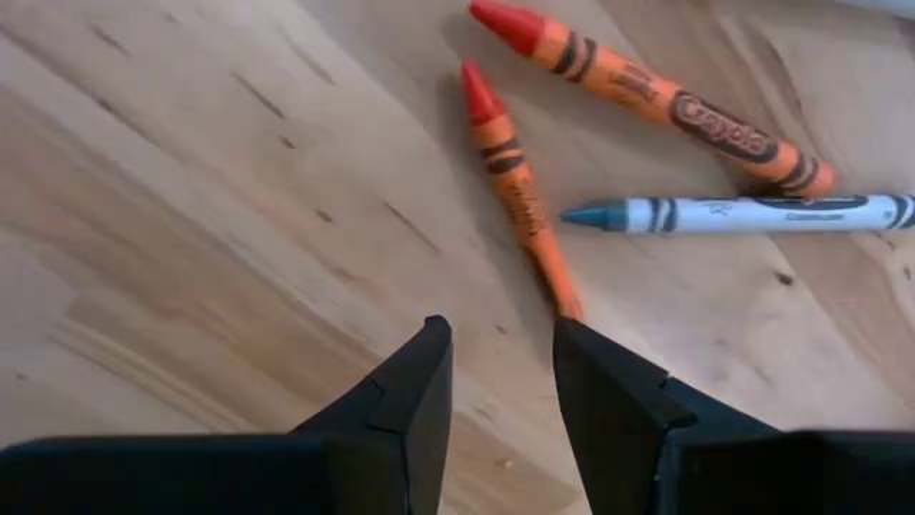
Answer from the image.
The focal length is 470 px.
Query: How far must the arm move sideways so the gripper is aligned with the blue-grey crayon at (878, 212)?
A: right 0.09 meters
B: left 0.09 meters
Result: A
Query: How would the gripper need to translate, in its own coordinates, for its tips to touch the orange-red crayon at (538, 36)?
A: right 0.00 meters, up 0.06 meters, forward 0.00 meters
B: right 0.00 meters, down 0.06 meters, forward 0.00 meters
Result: A
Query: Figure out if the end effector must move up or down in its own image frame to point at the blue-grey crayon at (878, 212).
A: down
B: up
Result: B
